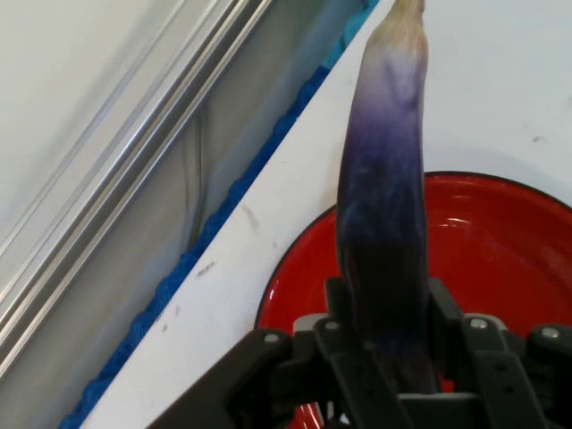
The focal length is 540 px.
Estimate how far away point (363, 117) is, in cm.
15.2
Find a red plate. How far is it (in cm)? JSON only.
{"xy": [500, 242], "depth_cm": 36.1}
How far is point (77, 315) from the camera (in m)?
0.698
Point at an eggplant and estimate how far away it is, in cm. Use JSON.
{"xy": [383, 206], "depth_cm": 15.1}
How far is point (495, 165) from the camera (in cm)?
38.1
